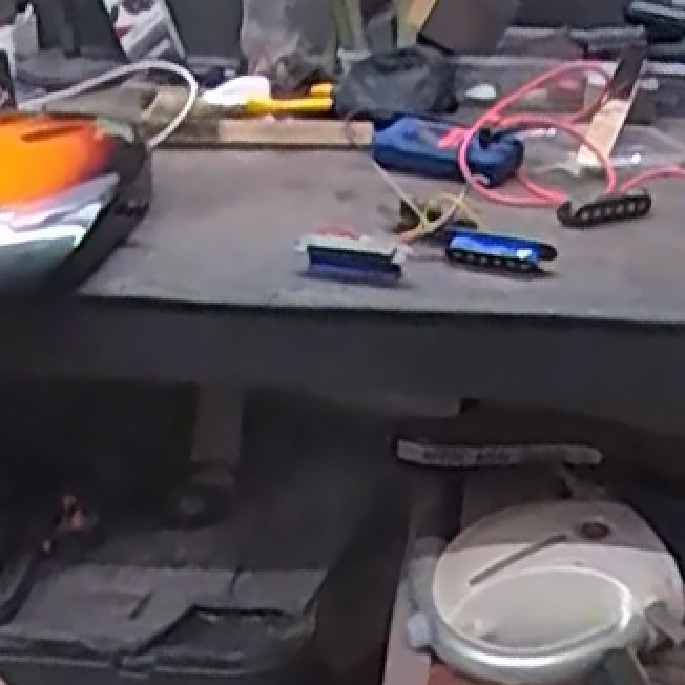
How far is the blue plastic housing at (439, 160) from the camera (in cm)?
99.4
